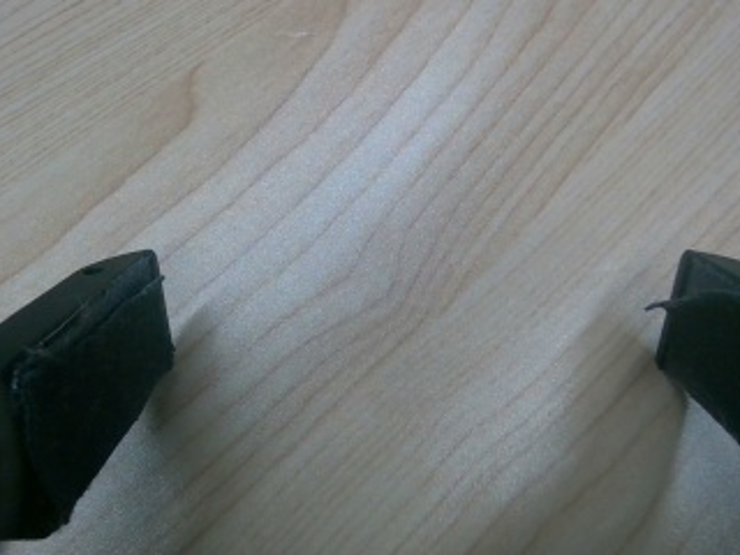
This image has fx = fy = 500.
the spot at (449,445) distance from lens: 9.3 centimetres.
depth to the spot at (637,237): 10.9 centimetres.
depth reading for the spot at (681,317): 8.3 centimetres.
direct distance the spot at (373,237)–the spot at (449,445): 4.6 centimetres.
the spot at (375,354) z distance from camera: 10.0 centimetres.
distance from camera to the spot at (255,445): 9.3 centimetres.
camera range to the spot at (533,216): 11.2 centimetres.
